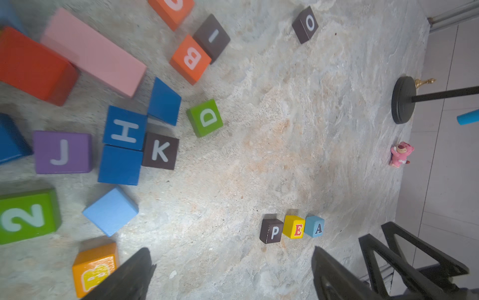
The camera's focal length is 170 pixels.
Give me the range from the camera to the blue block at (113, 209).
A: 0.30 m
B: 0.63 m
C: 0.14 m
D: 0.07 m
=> C
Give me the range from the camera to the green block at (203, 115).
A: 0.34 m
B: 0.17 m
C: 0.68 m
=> B
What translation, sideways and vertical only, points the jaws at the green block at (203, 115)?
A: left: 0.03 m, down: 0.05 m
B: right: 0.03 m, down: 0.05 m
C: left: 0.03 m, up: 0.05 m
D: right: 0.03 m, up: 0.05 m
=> C
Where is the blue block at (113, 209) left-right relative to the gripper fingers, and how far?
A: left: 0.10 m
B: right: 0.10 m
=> A
